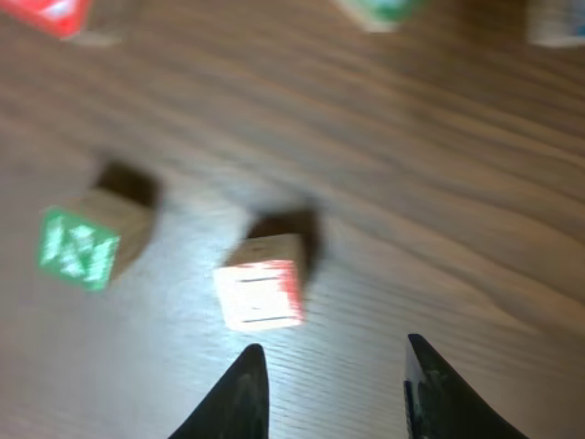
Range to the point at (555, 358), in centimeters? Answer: 19.4
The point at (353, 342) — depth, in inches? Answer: 8.2
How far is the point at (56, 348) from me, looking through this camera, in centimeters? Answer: 23.5
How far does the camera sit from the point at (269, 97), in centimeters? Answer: 17.6
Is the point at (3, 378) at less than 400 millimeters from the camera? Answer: yes
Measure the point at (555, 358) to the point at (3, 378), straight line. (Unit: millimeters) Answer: 296
